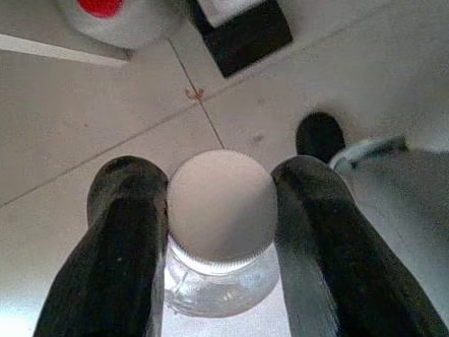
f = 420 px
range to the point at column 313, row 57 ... 630 millimetres
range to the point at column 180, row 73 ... 656 millimetres
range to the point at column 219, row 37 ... 607 millimetres
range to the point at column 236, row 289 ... 111 millimetres
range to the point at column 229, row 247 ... 91 millimetres
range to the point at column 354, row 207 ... 79 millimetres
